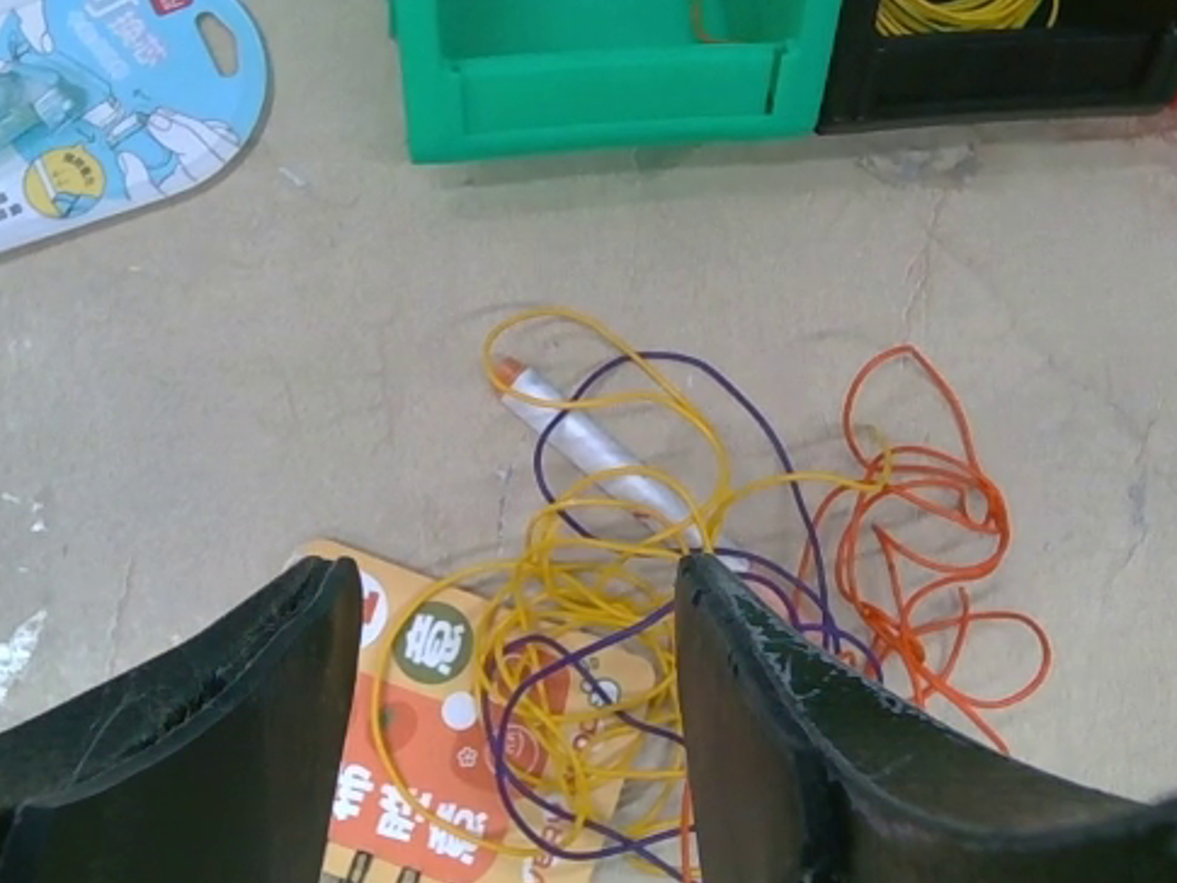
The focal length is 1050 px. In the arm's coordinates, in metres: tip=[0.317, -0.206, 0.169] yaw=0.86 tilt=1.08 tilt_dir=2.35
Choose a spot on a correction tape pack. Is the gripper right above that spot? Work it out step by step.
Correction tape pack: at (57, 103)
Where the gripper would land: (464, 617)
Offset right in the image ≈ -0.120 m
Offset up in the image ≈ 0.143 m
Image right, in the arm's axes = (cos(yaw), sin(yaw)) = (cos(0.86), sin(0.86)) = (0.652, 0.758)
Image up, in the arm's axes = (-sin(yaw), cos(yaw)) = (-0.758, 0.652)
Move = offset right × image right + offset up × image up = -0.120 × (0.652, 0.758) + 0.143 × (-0.758, 0.652) = (-0.187, 0.002) m
Goal = tip + move = (0.317, -0.206) + (-0.187, 0.002) = (0.130, -0.204) m
Length of the move = √((-0.187)² + 0.002²) = 0.187 m
Lined up (within 0.02 m)? 0.187 ≥ 0.02, so no
